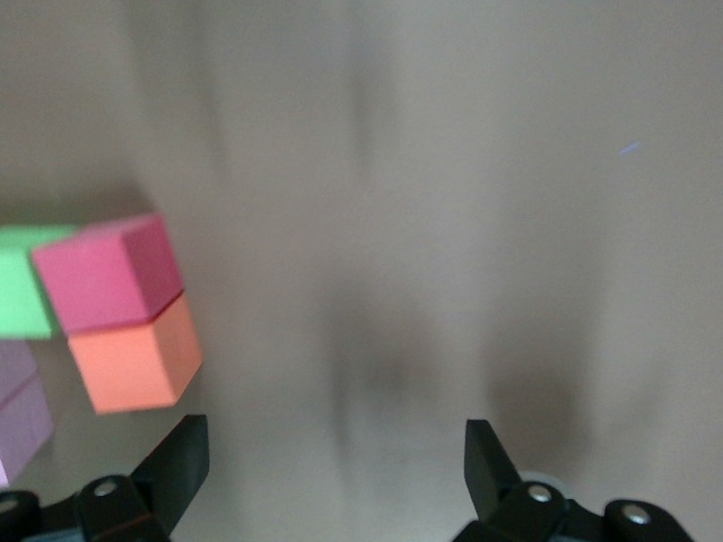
Question: Does the spot at x=290, y=85 or the spot at x=476, y=290 sit farther from the camera?
Answer: The spot at x=476, y=290.

Question: The spot at x=289, y=43 closer than 20 cm to the lens? Reply YES or NO.
Answer: NO.

Question: What depth does the camera see the spot at x=628, y=37 at?
Answer: ~28.6 cm.

Question: Please compute the straight-line distance between the spot at x=93, y=218 and the spot at x=628, y=37.
Answer: ~39.6 cm.

